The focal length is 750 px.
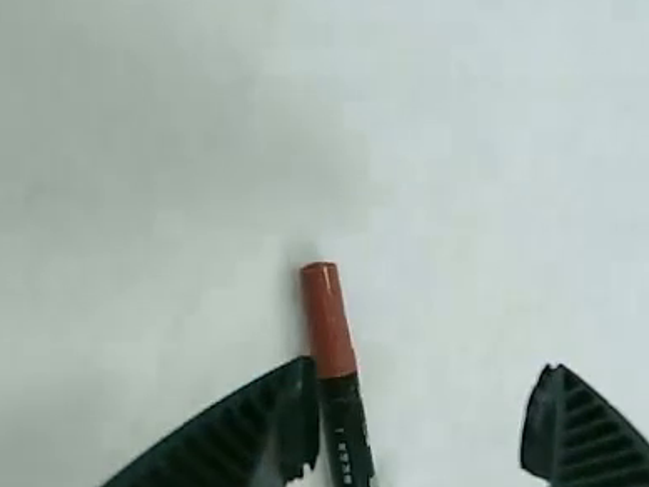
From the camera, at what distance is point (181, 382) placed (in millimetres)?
182

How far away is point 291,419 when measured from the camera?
119 mm

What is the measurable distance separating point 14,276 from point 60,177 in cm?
2.5

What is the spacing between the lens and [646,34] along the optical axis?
20.7 centimetres

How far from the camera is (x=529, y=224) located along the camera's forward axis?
7.85 inches

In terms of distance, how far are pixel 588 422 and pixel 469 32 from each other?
0.12 m

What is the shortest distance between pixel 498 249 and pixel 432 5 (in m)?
0.07

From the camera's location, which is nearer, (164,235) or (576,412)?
(576,412)

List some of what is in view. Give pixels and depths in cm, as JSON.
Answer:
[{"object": "worktop", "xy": [644, 112], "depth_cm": 20.6}]

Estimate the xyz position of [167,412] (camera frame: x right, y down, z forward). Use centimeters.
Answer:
(-3.8, 4.1, 18.2)

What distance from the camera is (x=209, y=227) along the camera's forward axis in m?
0.18

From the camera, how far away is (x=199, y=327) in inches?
7.23

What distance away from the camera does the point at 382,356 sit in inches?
7.54

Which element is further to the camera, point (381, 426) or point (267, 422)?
point (381, 426)

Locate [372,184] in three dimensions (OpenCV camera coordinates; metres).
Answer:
(0.012, -0.015, 0.192)

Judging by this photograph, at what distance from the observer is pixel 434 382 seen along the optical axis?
7.62 inches

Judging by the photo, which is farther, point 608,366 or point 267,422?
point 608,366

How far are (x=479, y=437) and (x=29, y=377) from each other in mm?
112
